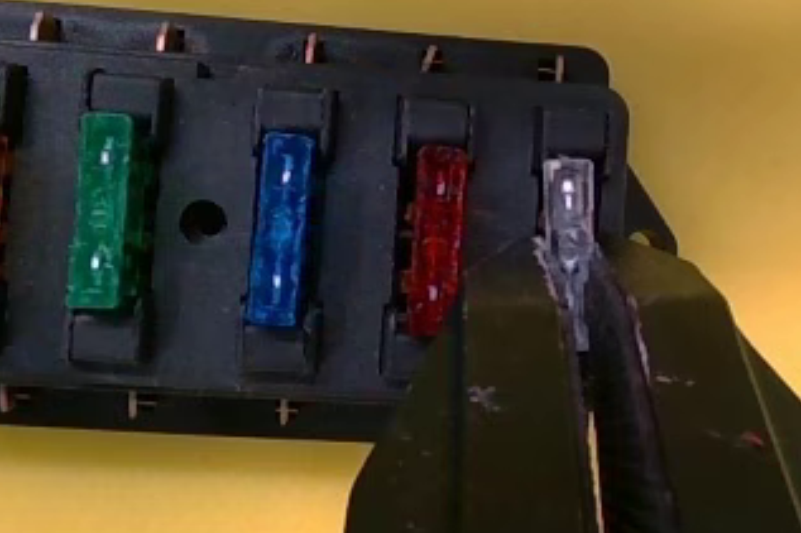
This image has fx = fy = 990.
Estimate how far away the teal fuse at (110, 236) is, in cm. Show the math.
Actual span ~ 2.0 cm
Edges: (105, 309), (121, 115)
Span in the image = sqrt((121 - 105)**2 + (309 - 115)**2) = 195 px
Distance from the camera = focal length * actual span / span in the image = 990 * 2.0 / 195 = 10.2 cm
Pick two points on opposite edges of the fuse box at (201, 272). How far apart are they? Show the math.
Actual span ~ 5.0 cm
Edges: (189, 429), (222, 19)
Span in the image = sqrt((222 - 189)**2 + (429 - 19)**2) = 411 px
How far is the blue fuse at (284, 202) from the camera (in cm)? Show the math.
Actual span ~ 2.1 cm
Edges: (272, 327), (291, 131)
Span in the image = sqrt((291 - 272)**2 + (327 - 131)**2) = 197 px
Distance from the camera = focal length * actual span / span in the image = 990 * 2.1 / 197 = 10.6 cm
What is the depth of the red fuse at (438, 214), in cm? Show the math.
Actual span ~ 2.0 cm
Edges: (424, 338), (447, 147)
Span in the image = sqrt((447 - 424)**2 + (338 - 147)**2) = 192 px
Distance from the camera = focal length * actual span / span in the image = 990 * 2.0 / 192 = 10.3 cm
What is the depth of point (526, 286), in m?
0.09
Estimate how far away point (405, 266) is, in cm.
10.8
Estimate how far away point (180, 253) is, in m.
0.11
